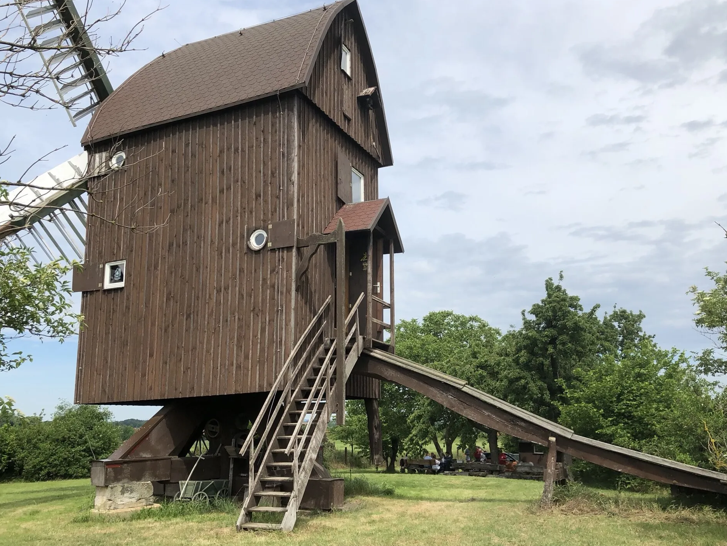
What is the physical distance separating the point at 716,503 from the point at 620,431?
248 inches

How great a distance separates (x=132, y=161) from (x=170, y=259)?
102 inches

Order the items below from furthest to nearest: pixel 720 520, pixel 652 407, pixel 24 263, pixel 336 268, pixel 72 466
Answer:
pixel 72 466, pixel 652 407, pixel 336 268, pixel 720 520, pixel 24 263

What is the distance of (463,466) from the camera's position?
2892 centimetres

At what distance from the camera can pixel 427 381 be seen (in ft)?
43.5

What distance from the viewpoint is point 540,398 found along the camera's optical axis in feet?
94.1

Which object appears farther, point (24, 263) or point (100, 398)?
point (100, 398)

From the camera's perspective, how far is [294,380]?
1310 cm

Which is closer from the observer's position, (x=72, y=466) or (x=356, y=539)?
(x=356, y=539)

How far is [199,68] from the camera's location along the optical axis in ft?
52.6

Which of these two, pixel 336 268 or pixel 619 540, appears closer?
pixel 619 540

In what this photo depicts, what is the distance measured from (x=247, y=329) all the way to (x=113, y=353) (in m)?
3.68

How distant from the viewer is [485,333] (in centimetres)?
5142

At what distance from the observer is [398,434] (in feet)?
118

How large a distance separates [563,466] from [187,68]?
12.5 metres

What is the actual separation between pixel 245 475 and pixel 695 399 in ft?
30.8

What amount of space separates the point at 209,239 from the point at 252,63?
4.19m

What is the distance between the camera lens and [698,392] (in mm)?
15971

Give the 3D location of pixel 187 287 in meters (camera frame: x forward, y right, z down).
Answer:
(14.28, -3.76, 0.31)

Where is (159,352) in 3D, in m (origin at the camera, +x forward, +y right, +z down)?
(14.36, -4.39, 1.69)

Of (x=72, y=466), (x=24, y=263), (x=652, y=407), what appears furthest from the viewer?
(x=72, y=466)

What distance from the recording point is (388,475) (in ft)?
78.6

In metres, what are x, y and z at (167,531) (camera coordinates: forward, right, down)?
(10.24, -3.00, 3.95)
